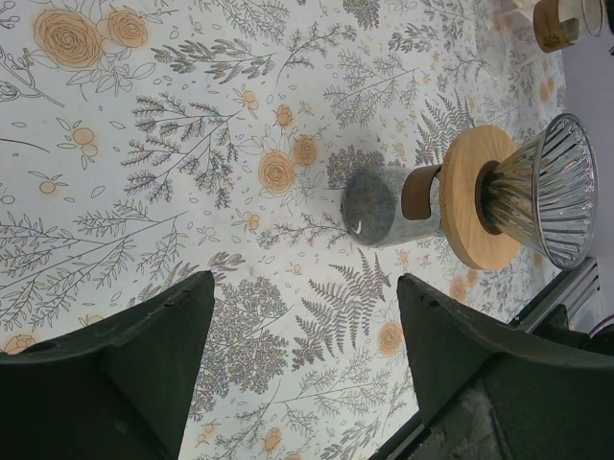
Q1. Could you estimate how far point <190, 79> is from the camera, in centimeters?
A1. 30.2 cm

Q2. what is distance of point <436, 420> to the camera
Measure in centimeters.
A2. 10.5 cm

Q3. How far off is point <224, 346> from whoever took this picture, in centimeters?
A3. 31.9 cm

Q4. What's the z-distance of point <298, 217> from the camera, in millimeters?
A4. 365 mm

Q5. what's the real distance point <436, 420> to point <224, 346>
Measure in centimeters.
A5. 24.3 cm

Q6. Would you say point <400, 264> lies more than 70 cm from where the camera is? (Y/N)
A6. N

